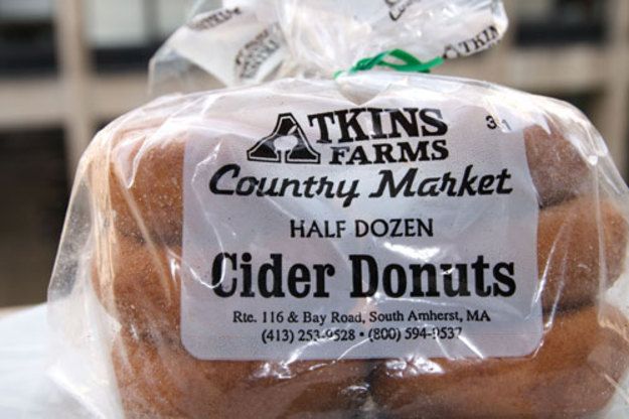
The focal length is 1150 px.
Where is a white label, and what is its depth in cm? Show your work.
Pixel: (359, 233)
Edge pixels: (184, 233), (534, 233)
Size in the image = 534 - 184 = 350 px
Actual size ≈ 10.0 cm
Depth = focal length × actual size / size in the image = 1150 × 10.0 / 350 = 32.9 cm
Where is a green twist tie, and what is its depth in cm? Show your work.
Pixel: (397, 66)
Edge pixels: (334, 74), (443, 60)
Size in the image = √((443 - 334)² + (74 - 60)²) = 110 px
Actual size ≈ 3.9 cm
Depth = focal length × actual size / size in the image = 1150 × 3.9 / 110 = 40.8 cm
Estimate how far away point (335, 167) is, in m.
0.332
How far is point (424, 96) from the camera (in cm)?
35.1
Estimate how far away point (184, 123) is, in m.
0.344
